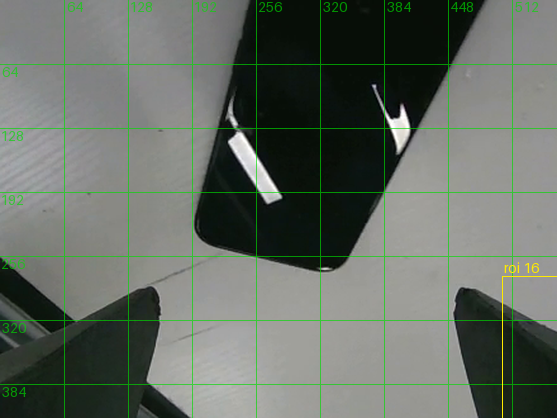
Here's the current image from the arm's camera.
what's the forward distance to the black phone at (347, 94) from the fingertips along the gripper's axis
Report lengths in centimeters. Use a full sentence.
The remaining forward travel before the fingers are even with the black phone at (347, 94) is 7.5 centimetres.

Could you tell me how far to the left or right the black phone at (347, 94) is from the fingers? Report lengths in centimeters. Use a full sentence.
Seen from the wrist camera, the black phone at (347, 94) is offset from the fingertips by 1.5 centimetres right.

